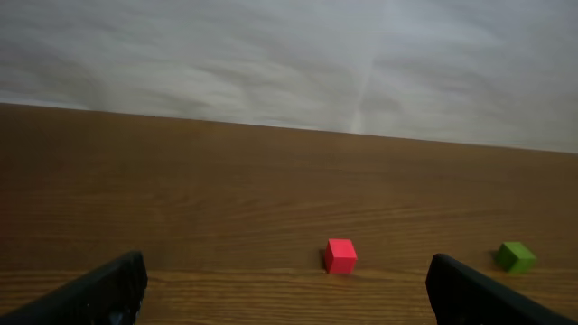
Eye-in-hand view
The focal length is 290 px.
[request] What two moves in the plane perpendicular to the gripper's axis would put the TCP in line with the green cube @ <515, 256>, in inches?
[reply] To line the gripper up with the green cube @ <515, 256> in its own frame, it should move 10.7 inches to the right and 7.3 inches down.
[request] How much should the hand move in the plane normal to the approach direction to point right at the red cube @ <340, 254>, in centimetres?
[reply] The in-plane displacement from the gripper axis to the red cube @ <340, 254> amounts to 5.0 centimetres to the right and 15.2 centimetres down.
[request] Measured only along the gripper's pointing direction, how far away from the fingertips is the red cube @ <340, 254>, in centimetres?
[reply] 16.9 centimetres from the fingertips.
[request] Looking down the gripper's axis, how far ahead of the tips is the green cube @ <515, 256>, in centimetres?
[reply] It's 21.3 centimetres.
